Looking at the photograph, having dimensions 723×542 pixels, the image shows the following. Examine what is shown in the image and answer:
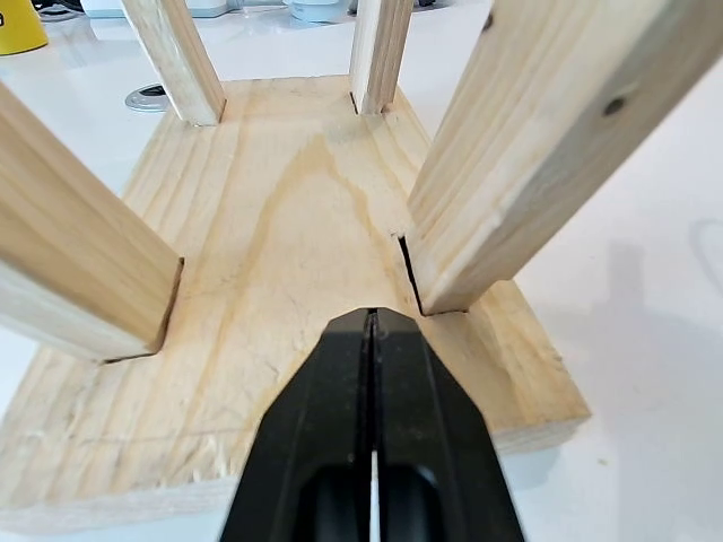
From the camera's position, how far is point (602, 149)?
0.208ft

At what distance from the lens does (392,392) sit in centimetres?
6.3

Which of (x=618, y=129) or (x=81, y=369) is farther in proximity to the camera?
(x=81, y=369)

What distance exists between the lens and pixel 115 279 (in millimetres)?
93

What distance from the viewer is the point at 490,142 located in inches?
3.00

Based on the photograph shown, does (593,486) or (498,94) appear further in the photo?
(593,486)

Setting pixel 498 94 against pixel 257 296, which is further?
pixel 257 296

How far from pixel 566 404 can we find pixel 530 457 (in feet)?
0.068

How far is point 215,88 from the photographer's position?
20.1 cm

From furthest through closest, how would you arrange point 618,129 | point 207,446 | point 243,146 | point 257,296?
1. point 243,146
2. point 257,296
3. point 207,446
4. point 618,129

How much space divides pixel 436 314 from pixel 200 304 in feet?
0.248

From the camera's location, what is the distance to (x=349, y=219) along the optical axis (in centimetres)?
13.8

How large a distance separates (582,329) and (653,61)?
103 mm

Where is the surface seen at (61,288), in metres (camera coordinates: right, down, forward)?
(-0.069, -0.002, 0.077)

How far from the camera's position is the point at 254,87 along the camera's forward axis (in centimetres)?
22.9

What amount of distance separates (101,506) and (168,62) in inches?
7.86

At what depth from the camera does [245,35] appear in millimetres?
403

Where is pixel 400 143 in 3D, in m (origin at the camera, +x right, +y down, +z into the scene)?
(0.017, -0.082, 0.184)

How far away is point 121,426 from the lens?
87 millimetres

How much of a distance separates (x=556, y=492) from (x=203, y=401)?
0.324ft

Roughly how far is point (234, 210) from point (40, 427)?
94 millimetres

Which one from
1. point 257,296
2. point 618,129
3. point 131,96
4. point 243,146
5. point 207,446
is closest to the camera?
point 618,129

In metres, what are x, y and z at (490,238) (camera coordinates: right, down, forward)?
(0.028, -0.013, 0.079)
